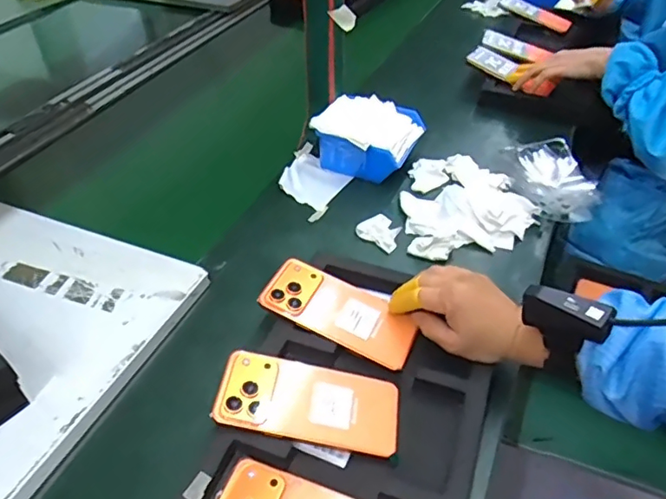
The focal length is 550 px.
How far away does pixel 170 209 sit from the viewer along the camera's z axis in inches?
77.98

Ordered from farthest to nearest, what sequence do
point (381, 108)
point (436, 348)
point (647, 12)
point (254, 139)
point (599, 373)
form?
point (254, 139) → point (647, 12) → point (381, 108) → point (436, 348) → point (599, 373)

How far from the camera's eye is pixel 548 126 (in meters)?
0.93

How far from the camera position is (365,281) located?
0.62 m

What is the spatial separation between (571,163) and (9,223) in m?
0.78

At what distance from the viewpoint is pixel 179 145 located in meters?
1.83

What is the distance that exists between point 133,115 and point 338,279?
4.538ft

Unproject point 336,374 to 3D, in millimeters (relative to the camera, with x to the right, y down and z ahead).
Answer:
(3, 121, 526)

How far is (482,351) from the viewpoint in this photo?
1.674ft

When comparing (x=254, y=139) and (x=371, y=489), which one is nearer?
(x=371, y=489)

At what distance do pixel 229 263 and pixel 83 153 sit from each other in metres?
1.36

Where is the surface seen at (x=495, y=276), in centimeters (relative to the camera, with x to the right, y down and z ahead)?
(20.4, 3.4, 68.3)

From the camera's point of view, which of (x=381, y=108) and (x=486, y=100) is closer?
(x=381, y=108)

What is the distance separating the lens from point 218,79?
1.67 meters

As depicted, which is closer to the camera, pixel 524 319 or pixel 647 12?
pixel 524 319

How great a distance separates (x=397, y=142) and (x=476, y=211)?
0.15m

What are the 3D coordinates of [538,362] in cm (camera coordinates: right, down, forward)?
(18.4, 10.1, 48.7)

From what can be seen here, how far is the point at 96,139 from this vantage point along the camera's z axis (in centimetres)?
178.3

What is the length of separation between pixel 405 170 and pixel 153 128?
1.22 metres

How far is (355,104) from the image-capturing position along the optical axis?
83.3cm

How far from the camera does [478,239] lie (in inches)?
27.58

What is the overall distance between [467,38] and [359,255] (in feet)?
2.37

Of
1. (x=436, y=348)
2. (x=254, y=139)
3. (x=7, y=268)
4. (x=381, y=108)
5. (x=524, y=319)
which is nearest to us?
(x=524, y=319)
